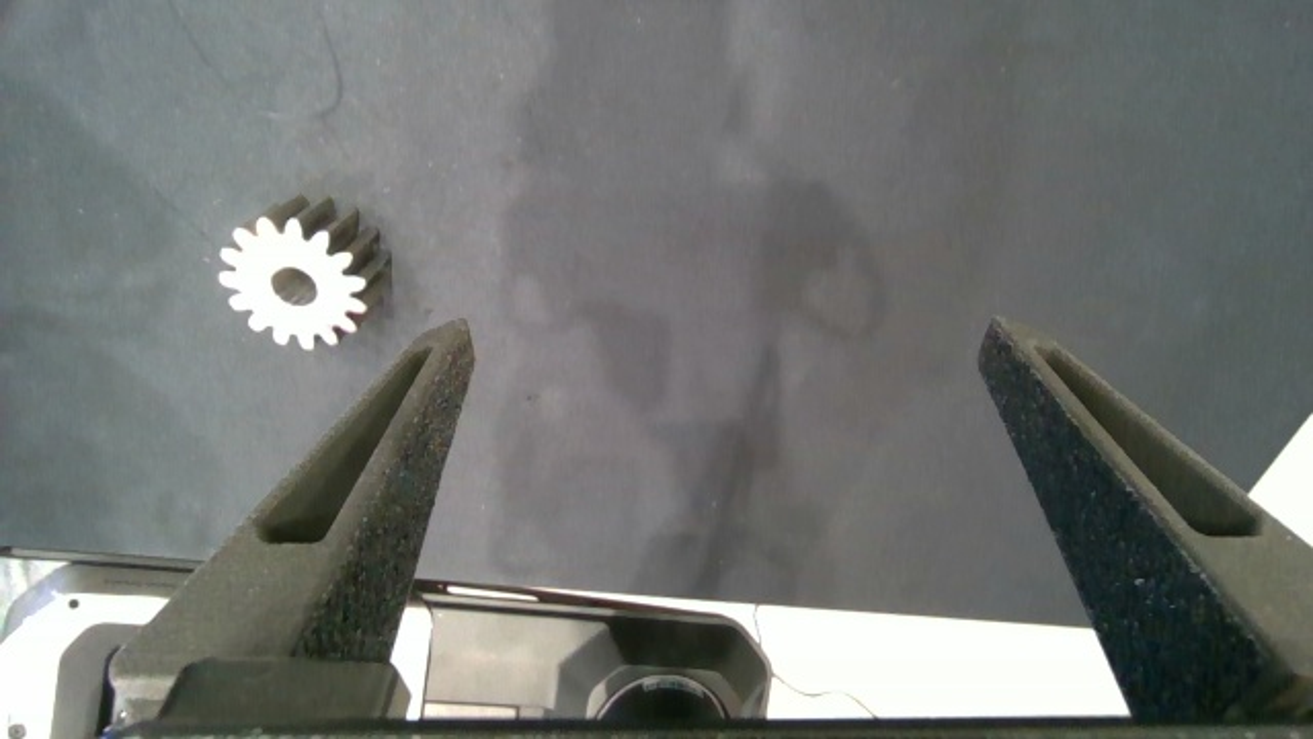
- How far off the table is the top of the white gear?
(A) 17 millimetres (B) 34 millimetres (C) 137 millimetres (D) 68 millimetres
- B
